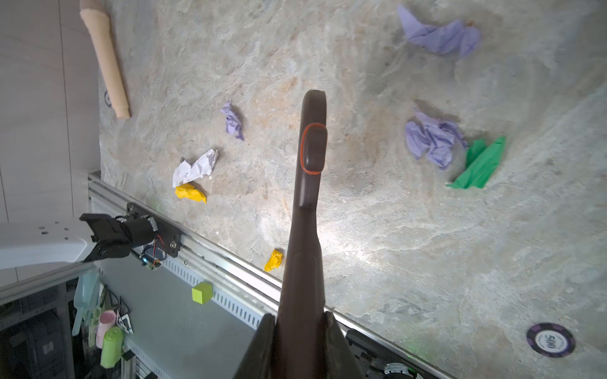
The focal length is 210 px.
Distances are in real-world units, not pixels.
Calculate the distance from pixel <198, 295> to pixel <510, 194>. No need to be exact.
54 centimeters
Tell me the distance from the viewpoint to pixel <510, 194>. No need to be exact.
25 centimeters
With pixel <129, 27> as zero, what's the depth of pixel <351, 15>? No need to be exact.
-18 centimeters
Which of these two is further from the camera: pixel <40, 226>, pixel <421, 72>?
Pixel <40, 226>
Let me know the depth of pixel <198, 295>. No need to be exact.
46 centimeters
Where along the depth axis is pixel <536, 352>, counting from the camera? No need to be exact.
26 centimeters
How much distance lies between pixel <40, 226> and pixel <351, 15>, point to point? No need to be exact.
57 centimeters
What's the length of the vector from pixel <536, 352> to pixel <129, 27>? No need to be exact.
87 centimeters
